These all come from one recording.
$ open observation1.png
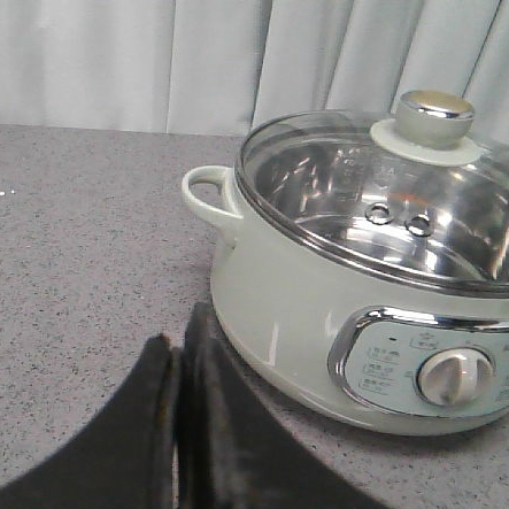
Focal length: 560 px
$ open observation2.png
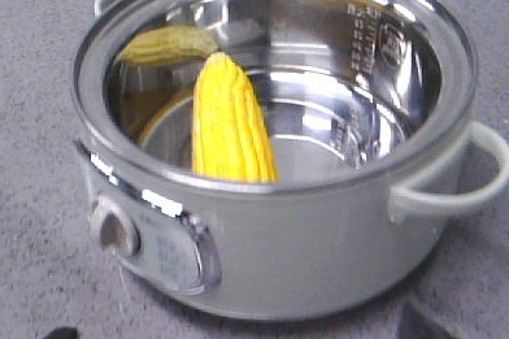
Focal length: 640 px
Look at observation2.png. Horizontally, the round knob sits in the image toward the left.
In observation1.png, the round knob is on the right.
